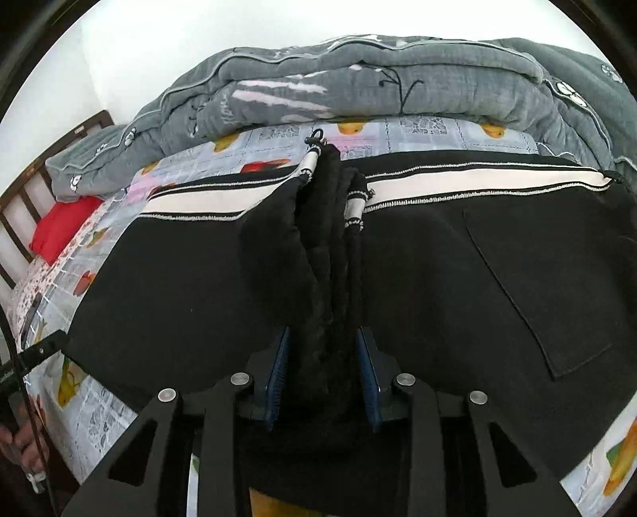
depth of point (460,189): 18 centimetres
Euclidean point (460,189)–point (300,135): 28 centimetres
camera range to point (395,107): 31 centimetres
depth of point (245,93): 33 centimetres
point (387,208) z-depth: 19 centimetres
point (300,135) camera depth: 36 centimetres
